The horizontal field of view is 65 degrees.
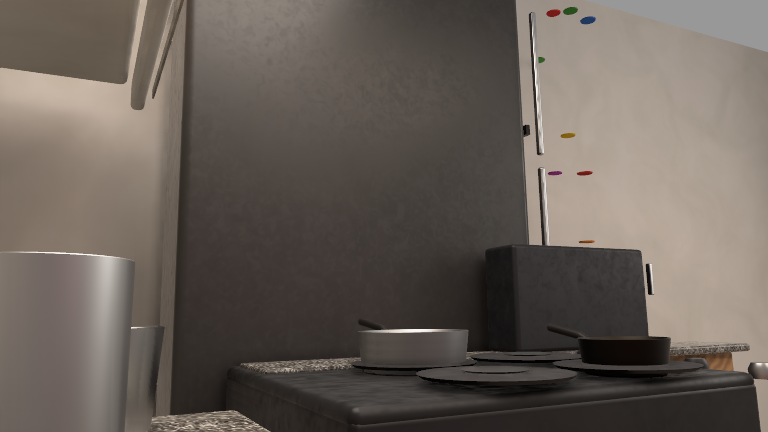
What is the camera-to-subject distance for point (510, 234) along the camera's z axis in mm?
2268

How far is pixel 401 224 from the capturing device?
206.8cm

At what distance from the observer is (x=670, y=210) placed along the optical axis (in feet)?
10.786

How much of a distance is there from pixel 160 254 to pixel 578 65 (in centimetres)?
227.8

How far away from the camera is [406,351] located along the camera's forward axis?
138.3cm

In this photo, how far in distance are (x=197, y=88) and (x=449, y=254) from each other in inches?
39.57

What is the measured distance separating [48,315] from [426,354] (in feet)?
3.624

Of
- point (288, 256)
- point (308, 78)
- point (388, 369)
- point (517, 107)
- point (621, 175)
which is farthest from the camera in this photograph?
point (621, 175)

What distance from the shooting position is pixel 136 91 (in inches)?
67.63

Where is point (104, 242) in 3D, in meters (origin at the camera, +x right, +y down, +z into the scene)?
(-0.942, 0.089, 2.025)

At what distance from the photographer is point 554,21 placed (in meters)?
3.119

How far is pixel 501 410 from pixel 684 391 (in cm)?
46.9

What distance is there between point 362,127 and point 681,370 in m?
1.242

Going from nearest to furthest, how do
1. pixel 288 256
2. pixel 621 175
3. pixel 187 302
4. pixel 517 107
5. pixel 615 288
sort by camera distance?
pixel 187 302
pixel 288 256
pixel 615 288
pixel 517 107
pixel 621 175

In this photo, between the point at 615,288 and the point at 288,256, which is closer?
the point at 288,256

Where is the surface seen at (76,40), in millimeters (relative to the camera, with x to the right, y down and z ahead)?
(-825, -471, 1611)

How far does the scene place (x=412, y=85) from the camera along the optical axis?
7.139ft

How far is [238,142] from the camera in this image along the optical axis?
1860 millimetres

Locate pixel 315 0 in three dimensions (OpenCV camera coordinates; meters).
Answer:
(-0.234, -0.737, 2.055)

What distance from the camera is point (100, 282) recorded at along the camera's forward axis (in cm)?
37.5

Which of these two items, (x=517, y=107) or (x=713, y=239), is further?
(x=713, y=239)

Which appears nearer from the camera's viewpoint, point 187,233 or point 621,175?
point 187,233

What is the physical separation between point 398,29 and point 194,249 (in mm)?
1076
